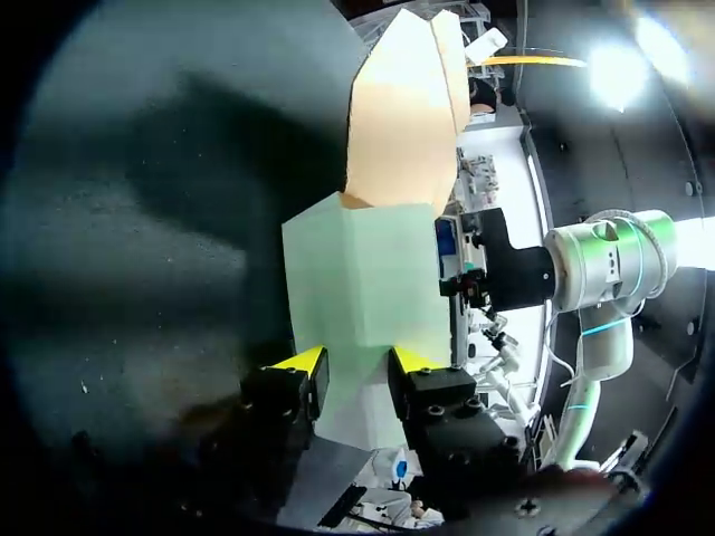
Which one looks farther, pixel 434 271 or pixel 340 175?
pixel 340 175

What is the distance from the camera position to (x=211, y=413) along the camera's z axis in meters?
0.071

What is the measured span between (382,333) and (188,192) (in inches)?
4.31

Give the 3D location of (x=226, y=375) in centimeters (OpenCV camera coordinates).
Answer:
(-5.9, 5.1, 8.4)

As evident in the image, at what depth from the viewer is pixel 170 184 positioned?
6.9cm

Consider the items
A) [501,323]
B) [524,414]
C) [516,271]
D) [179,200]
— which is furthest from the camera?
[501,323]

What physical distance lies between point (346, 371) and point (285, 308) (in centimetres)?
4.8

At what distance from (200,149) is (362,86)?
0.249 ft

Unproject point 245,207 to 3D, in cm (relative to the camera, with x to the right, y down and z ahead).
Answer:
(-5.7, -2.7, 10.6)

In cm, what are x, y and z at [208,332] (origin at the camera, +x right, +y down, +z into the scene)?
(-6.3, 2.9, 8.1)

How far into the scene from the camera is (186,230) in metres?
0.076

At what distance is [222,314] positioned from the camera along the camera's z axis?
89 mm

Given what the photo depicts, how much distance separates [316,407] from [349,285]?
2.24 inches

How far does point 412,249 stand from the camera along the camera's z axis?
0.374 ft

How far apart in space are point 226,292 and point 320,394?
0.060 meters

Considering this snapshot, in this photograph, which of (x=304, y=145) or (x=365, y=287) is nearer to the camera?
(x=365, y=287)

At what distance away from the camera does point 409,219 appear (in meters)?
0.114

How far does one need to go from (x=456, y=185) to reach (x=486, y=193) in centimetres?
75.6

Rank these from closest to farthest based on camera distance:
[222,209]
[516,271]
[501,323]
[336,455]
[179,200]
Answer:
[179,200] < [222,209] < [336,455] < [516,271] < [501,323]

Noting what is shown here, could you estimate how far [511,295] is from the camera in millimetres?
203

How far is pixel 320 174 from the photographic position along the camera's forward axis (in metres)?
0.168

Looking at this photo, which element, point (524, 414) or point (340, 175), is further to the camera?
point (524, 414)

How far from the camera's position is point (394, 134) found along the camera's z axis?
0.112 metres
